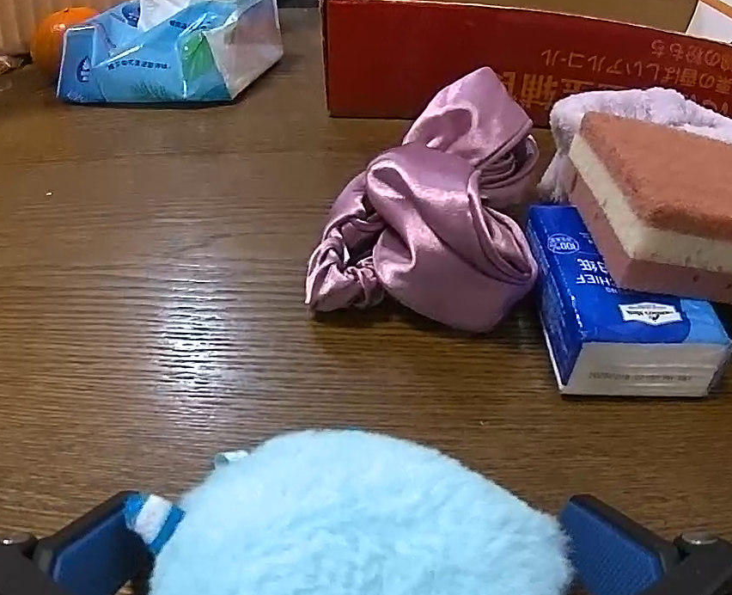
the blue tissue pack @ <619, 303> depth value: 18.5 centimetres
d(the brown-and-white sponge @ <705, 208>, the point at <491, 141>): 8.8 centimetres
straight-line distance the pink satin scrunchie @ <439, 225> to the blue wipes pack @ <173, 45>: 26.2 centimetres
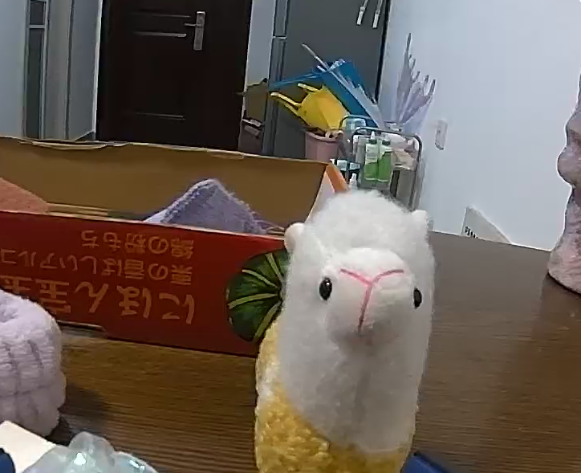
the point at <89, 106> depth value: 450.9 centimetres
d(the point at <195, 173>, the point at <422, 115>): 172.3 centimetres
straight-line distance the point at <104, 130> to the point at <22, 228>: 474.6 centimetres
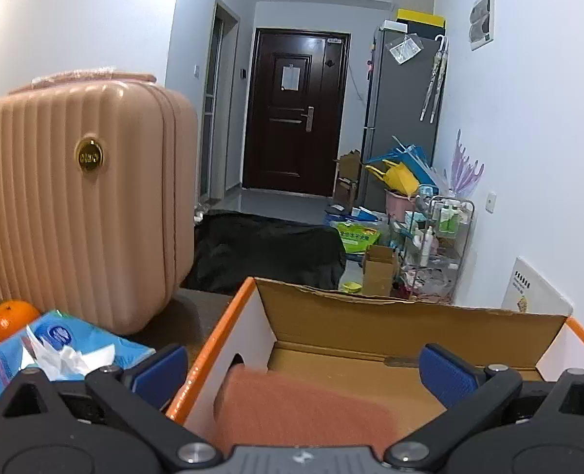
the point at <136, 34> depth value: 217.2 centimetres
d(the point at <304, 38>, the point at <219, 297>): 444.4 centimetres
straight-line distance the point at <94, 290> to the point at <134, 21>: 265.6 centimetres
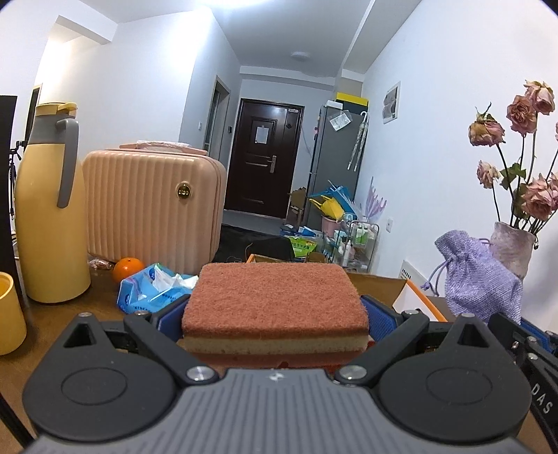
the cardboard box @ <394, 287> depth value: 49.5 centimetres
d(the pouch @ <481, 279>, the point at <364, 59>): 347.2 centimetres
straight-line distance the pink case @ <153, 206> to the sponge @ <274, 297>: 37.9 centimetres
